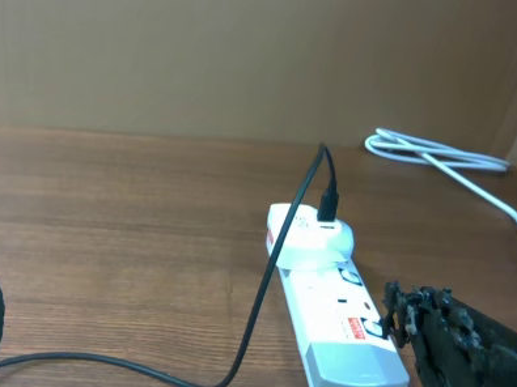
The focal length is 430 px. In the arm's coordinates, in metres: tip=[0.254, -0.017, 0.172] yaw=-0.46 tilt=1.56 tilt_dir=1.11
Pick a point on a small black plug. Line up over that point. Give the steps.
Small black plug: at (326, 204)
Going straight down, the gripper lands: below the image
Gap right in the image ≈ 0.109 m
Gap up in the image ≈ 0.233 m
Image right, in the arm's axes = (cos(yaw), sin(yaw)) = (cos(-0.46), sin(-0.46)) = (0.896, -0.444)
Image up, in the arm's axes = (-sin(yaw), cos(yaw)) = (0.444, 0.896)
Move = gap right · image right + gap up · image up = 0.109 · (0.896, -0.444) + 0.233 · (0.444, 0.896) = (0.201, 0.160) m
Target = tip + move = (0.254, -0.017) + (0.201, 0.160) = (0.455, 0.143) m
Length of the move = √(0.201² + 0.160²) = 0.257 m
Already lined up (within 0.02 m)? 0.257 ≥ 0.02, so no
